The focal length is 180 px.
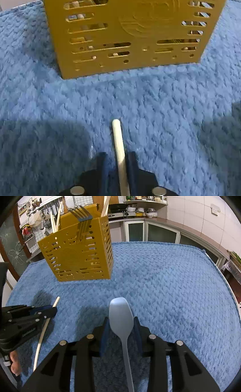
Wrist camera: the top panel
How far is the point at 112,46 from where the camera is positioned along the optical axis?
0.466 ft

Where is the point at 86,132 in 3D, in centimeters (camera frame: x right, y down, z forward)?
(-2.6, 2.6, 13.1)

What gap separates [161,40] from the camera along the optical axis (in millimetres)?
155

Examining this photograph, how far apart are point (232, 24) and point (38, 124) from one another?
13.85 inches

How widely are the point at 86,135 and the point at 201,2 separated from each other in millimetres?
147

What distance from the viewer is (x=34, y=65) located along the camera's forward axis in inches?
6.57

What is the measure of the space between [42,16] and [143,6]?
0.176 meters

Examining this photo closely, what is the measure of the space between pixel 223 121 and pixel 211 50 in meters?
0.103

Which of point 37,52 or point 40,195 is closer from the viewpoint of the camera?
point 40,195

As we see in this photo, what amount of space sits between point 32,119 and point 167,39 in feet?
0.450

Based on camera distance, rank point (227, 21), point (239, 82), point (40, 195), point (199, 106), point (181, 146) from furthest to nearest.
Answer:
point (227, 21), point (239, 82), point (199, 106), point (181, 146), point (40, 195)

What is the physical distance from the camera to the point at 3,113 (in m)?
0.134

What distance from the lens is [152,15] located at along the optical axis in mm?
125

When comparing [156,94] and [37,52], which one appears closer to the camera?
[156,94]

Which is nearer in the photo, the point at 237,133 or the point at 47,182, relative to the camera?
the point at 47,182

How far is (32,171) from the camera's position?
0.361 feet

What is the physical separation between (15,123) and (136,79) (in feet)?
0.380

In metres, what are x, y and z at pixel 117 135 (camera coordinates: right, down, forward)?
(-0.002, 0.027, 0.126)

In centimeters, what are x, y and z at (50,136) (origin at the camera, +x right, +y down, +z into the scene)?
(-5.5, 2.9, 12.6)

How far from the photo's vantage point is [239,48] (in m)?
0.217

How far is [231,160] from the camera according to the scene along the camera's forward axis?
4.89 inches

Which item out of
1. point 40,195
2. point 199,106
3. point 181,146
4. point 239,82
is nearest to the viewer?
point 40,195

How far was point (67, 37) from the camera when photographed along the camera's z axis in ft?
0.401
